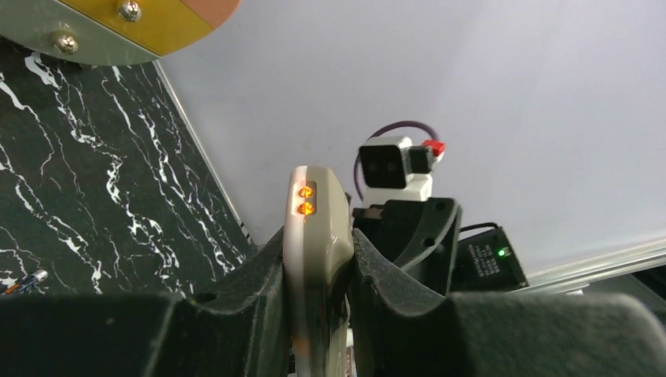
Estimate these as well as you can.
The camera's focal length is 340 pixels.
As for the point at <330, 47> and the point at <268, 317>, the farther away is the point at <330, 47>.
As for the point at <514, 74> and the point at <355, 290>, the farther away is the point at <514, 74>.
As for the point at <612, 236> and the point at <183, 141>, the farther away is the point at <612, 236>.
From the lens, the point at <387, 178> is about 28.8cm away.
The distance of the point at <330, 47> from the point at <612, 236> is about 73.0cm.
